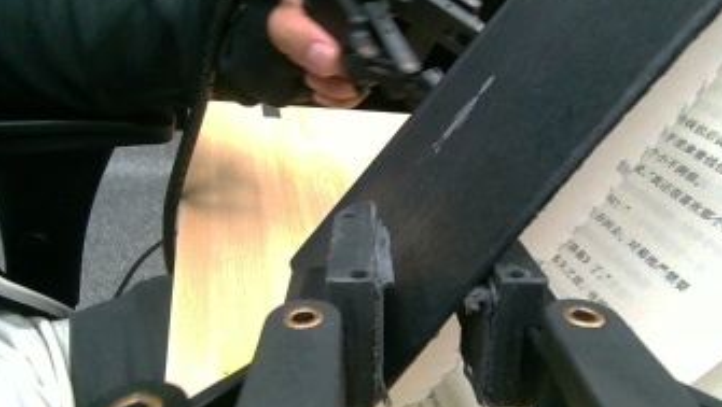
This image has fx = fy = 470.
**What is the direct line distance between the black cover at (522, 134) and point (48, 321)? No need to be exact.**
37 cm

**please estimate depth for the black cover at (522, 134)
No need to be exact.**
9 cm

**What's the range from the camera to point (190, 339)? No need to be exact.**
28 cm

**What's the camera's distance to point (479, 186)? No need to be exact.**
9 cm

**How far does the camera sit from point (48, 321)? No need to be exact.**
34 cm

**Looking at this photo, what's the depth of point (167, 341)? No need to be exact.**
34 cm

